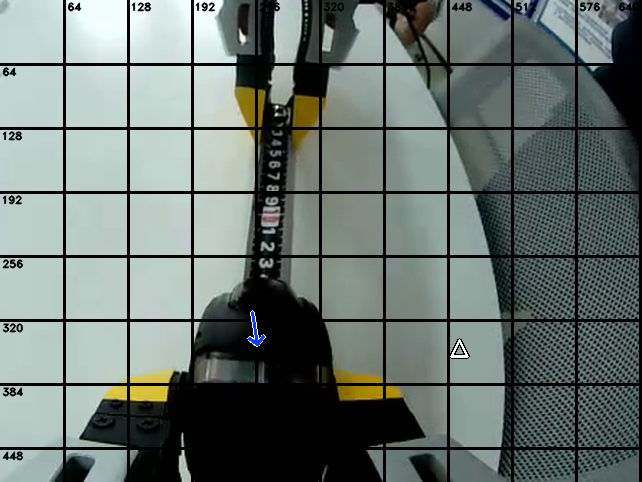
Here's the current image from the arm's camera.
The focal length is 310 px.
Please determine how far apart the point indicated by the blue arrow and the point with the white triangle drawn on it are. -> about 16 centimetres
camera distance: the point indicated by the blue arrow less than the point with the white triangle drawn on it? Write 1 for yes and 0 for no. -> 1
